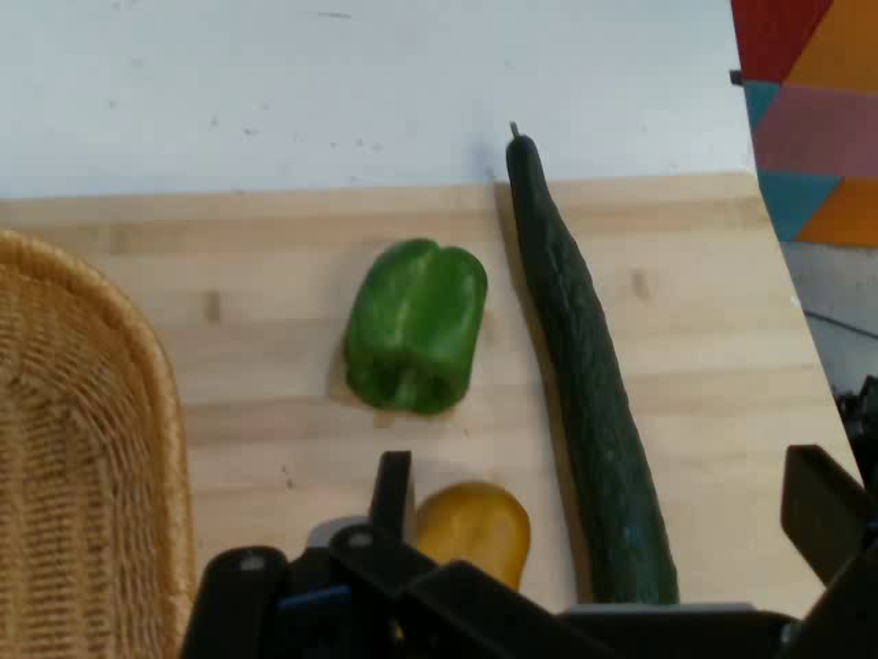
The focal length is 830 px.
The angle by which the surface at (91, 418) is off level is 20°.
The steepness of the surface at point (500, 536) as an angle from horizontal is 14°.
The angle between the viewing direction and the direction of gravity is 32°.
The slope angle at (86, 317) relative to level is 79°.
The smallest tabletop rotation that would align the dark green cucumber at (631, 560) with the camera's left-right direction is 82°.
